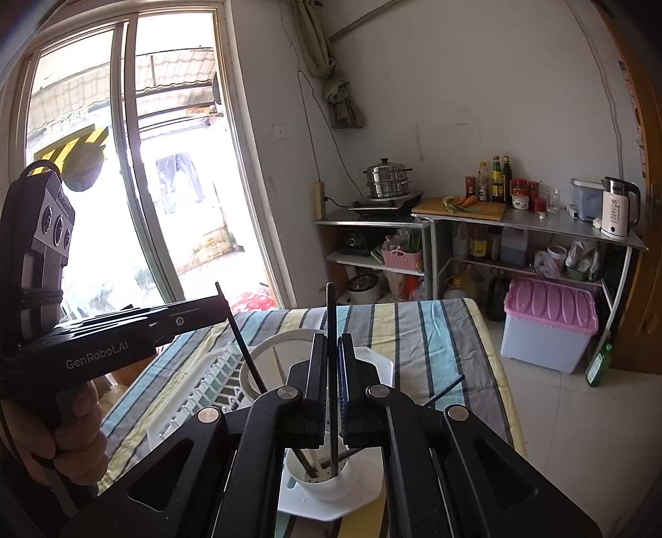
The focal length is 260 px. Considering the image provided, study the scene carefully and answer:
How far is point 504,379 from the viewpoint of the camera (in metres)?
0.300

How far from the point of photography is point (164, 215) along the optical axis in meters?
2.347

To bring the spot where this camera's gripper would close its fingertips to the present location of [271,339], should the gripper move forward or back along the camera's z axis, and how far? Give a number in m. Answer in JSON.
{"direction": "forward", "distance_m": 0.271}

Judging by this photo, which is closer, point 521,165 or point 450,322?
point 450,322

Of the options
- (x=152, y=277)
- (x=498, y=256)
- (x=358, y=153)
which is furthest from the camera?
(x=358, y=153)

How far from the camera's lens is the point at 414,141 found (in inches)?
54.15

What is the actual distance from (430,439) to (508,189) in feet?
4.837

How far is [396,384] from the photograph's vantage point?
0.361 m

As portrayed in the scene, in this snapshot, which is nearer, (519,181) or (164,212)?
(519,181)

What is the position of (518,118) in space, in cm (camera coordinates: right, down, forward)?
(101.9, -85.6, 87.5)

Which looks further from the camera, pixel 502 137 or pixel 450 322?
pixel 502 137

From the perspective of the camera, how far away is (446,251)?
1.307 meters

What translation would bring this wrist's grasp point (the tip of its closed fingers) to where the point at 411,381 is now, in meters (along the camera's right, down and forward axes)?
(0.126, 0.124, 0.229)

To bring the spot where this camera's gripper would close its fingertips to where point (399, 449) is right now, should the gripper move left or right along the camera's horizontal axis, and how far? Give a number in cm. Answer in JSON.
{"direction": "right", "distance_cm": 1.7}

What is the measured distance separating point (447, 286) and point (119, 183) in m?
1.865

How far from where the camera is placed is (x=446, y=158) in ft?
4.253

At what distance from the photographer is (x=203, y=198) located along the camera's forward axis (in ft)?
8.817

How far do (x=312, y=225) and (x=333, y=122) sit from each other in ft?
2.473

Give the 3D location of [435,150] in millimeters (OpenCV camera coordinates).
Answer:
(648, -776, 1318)

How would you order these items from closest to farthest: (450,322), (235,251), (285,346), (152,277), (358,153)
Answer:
(285,346)
(450,322)
(152,277)
(358,153)
(235,251)

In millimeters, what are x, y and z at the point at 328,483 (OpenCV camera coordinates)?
(-1, 196, 184)

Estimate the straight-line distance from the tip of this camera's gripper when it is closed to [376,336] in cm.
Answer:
36.5

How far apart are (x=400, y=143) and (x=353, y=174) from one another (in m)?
0.426

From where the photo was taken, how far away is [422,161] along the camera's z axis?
4.621 ft

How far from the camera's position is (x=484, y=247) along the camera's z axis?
1236 mm

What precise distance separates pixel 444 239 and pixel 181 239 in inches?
106.10

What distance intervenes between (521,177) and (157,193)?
3198mm
